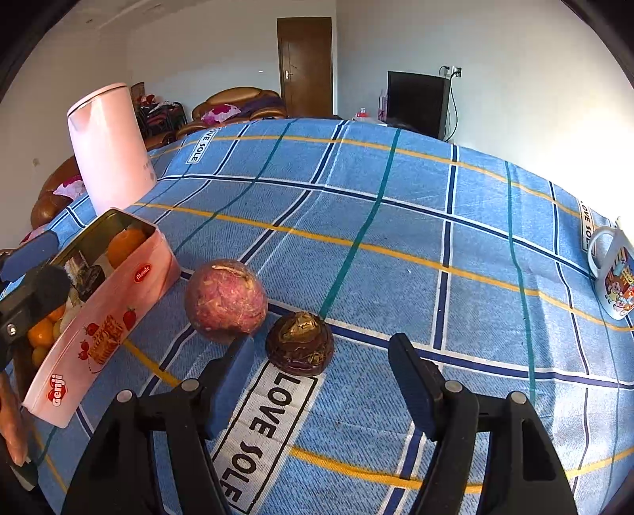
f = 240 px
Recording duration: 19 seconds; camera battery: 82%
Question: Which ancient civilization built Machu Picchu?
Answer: The Inca civilization built Machu Picchu.

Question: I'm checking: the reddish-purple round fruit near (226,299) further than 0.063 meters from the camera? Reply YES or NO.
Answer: YES.

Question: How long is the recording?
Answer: The recording is 19 seconds long.

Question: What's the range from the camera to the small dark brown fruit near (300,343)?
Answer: Approx. 0.121 meters.

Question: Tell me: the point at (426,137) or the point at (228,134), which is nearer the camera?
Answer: The point at (426,137).

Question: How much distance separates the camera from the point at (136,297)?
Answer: Approx. 0.146 meters.

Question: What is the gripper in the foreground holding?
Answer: nothing

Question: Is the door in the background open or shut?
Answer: The door is shut.

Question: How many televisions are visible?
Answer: There is one television.

